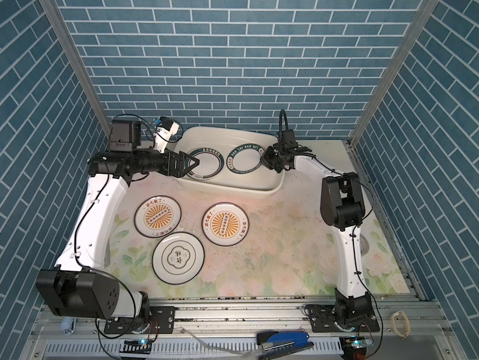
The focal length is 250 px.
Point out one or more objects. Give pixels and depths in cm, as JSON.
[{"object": "white plate black clover outline", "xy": [177, 257], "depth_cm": 86.5}, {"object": "rubber band loop", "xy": [408, 327], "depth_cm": 72.8}, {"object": "blue black stapler", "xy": [274, 344], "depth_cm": 69.1}, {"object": "translucent cable on rail", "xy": [202, 344], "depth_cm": 71.5}]
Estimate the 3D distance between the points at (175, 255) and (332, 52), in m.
0.936
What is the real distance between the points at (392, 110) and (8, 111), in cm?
128.2
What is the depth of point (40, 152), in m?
0.764
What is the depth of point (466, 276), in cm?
68.8
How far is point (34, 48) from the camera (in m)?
0.748
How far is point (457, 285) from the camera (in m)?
0.714
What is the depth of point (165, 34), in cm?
87.7
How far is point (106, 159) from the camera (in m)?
0.511
